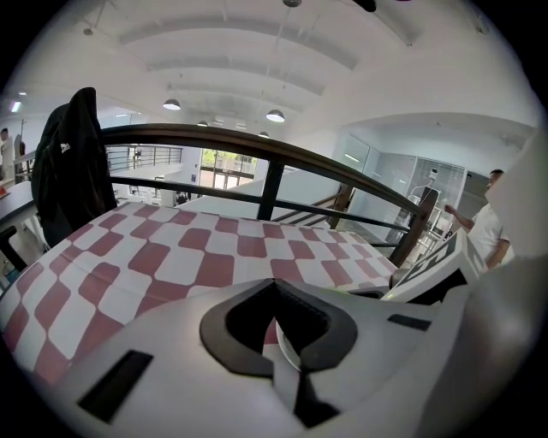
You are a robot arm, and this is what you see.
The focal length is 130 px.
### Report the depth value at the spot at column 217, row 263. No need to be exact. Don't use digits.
twenty-six centimetres

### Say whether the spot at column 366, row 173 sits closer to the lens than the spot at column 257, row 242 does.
no

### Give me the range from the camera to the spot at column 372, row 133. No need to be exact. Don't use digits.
two hundred fifty-two centimetres

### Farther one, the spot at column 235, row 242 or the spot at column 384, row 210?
the spot at column 384, row 210

